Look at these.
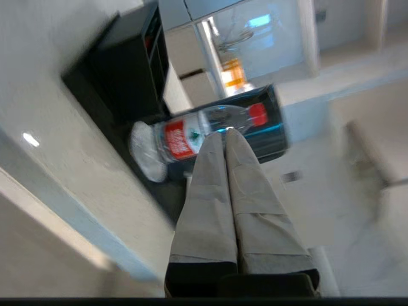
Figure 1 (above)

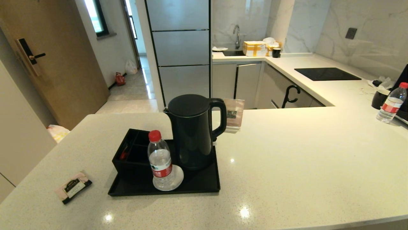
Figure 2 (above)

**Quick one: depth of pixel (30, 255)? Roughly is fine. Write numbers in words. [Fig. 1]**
One hundred sixteen centimetres.

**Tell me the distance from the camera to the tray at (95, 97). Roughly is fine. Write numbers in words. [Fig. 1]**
Thirty-seven centimetres.

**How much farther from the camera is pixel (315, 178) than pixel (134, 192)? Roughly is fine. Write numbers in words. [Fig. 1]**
Two hundred nineteen centimetres.

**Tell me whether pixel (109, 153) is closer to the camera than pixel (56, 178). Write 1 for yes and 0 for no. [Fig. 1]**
0

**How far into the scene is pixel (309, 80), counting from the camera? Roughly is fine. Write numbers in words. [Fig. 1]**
Two hundred eighty-seven centimetres.

